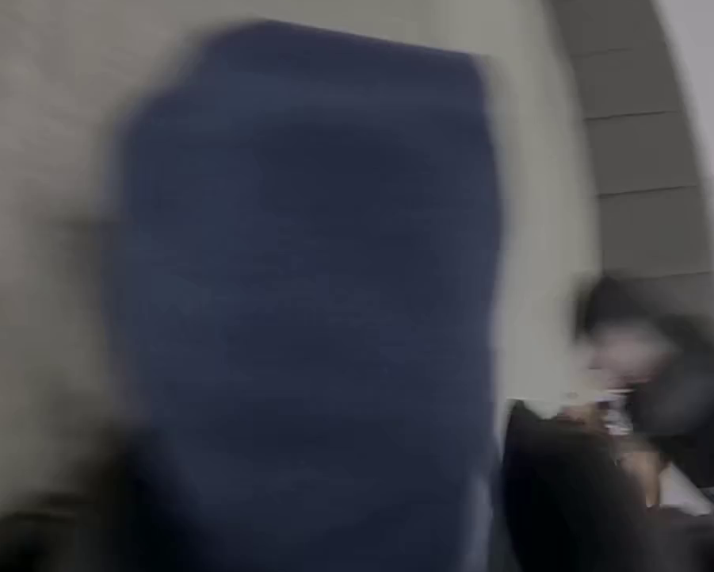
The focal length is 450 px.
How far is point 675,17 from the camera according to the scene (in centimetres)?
126.5

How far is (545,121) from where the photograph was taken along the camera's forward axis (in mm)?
645

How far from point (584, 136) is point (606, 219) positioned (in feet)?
0.564

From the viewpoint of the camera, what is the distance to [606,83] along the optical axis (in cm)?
75.3

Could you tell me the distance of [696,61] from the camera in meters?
1.544

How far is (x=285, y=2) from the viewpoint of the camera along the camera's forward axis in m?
0.123

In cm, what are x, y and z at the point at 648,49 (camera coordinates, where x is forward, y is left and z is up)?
(70.8, -60.6, 46.3)

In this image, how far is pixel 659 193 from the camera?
0.705 m

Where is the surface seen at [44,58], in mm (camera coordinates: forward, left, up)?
(64, 60, 39)

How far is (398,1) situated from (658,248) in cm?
74.2

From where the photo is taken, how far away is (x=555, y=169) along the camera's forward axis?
67.6 cm

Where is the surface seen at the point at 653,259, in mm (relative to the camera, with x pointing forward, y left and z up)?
(710, -539, 28)

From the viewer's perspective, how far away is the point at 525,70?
0.512 metres

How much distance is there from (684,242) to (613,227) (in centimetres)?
14.1

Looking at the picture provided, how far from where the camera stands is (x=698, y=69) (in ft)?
5.263

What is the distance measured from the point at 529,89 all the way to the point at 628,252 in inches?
15.27
